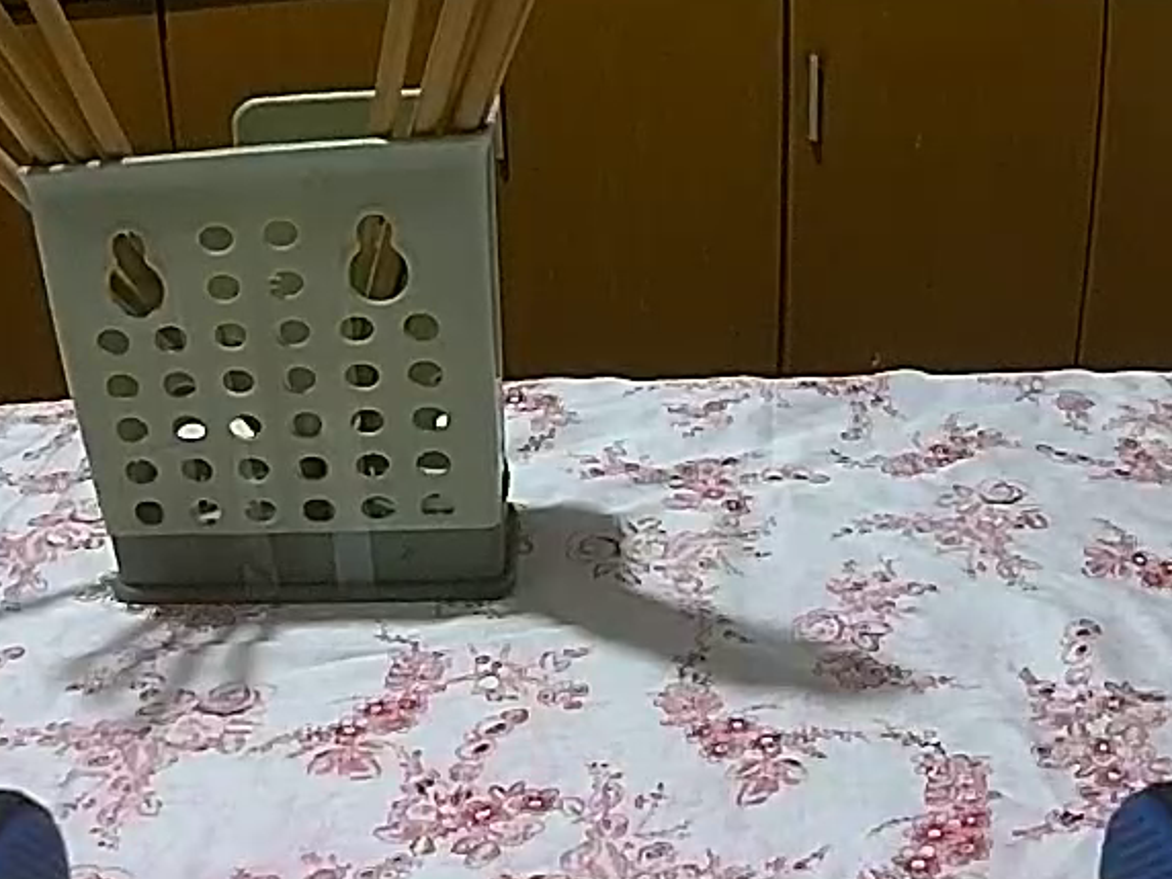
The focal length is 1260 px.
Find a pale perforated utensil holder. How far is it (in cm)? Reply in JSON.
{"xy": [271, 316], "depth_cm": 34.0}
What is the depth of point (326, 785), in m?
0.305
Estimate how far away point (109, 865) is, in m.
0.276
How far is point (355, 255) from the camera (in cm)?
33.2
